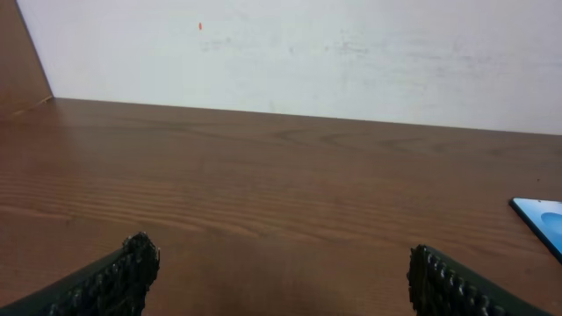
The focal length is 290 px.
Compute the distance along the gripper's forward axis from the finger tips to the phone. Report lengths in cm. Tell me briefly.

Approximately 23.0 cm.

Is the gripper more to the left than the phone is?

Yes.

